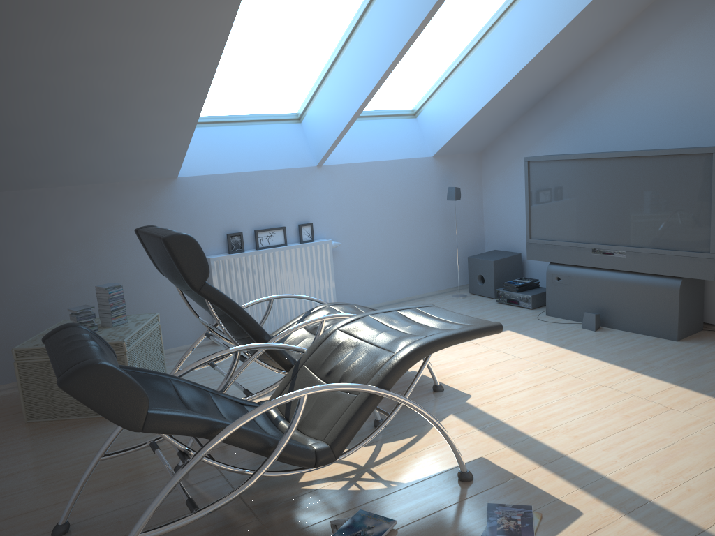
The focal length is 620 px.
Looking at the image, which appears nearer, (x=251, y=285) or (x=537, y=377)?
(x=537, y=377)

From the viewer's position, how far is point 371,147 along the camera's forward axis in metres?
6.29

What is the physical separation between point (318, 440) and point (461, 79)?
435 centimetres

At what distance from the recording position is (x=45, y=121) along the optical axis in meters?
3.98

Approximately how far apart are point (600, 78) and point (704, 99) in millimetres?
977

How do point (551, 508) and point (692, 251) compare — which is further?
point (692, 251)

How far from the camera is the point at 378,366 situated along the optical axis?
2.81 meters

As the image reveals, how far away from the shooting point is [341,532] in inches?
102

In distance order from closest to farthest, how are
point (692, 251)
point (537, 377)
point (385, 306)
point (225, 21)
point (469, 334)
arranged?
point (469, 334) < point (225, 21) < point (537, 377) < point (692, 251) < point (385, 306)

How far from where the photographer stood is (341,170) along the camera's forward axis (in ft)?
19.9

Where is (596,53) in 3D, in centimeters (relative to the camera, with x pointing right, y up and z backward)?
(211, 190, -547)

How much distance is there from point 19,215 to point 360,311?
270 centimetres

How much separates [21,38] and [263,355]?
2142 mm

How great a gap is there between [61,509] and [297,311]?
308cm

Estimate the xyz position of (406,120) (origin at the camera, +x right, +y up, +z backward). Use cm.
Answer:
(53, 159, -666)

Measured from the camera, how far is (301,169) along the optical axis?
230 inches

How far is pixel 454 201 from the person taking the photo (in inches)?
255

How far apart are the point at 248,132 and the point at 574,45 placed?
9.69ft

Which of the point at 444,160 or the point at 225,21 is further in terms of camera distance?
the point at 444,160

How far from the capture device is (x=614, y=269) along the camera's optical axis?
5133 mm

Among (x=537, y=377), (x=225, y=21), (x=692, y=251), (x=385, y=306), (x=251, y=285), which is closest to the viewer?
(x=225, y=21)

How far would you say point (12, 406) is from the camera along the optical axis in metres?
4.41

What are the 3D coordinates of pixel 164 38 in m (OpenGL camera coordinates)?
(-1.12, 1.33, -3.60)
